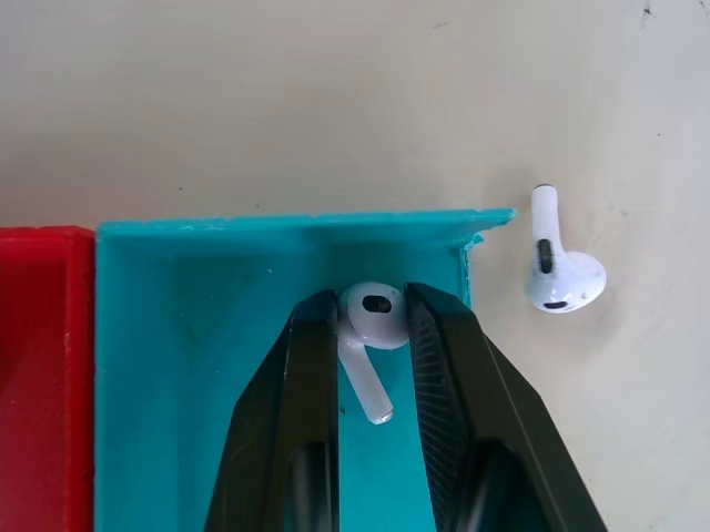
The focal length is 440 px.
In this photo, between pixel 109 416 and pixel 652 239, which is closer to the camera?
pixel 109 416

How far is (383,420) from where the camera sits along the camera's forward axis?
0.098 meters

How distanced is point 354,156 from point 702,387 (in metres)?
0.115

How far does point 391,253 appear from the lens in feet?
0.361

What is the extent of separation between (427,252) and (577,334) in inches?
1.84

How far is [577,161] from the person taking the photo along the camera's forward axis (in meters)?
0.118

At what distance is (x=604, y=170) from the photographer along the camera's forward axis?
119mm

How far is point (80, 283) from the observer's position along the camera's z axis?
0.074 metres

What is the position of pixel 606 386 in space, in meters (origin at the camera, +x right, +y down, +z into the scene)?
(0.069, 0.033, 0.117)

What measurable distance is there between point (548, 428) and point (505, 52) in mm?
100

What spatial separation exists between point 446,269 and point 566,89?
62mm

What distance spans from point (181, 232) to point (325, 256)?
4.2 cm

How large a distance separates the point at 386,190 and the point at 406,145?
0.013 meters

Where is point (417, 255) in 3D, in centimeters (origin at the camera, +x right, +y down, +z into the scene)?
(1.7, -0.2, 11.1)

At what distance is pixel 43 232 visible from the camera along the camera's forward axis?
0.076m

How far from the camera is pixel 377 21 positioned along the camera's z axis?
0.382ft

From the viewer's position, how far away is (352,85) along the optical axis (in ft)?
0.377

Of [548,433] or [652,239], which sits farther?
[652,239]

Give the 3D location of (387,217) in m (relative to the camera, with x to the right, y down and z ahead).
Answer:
(0.007, -0.008, 0.076)

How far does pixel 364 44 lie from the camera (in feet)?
0.380

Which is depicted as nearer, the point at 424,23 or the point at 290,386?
the point at 290,386
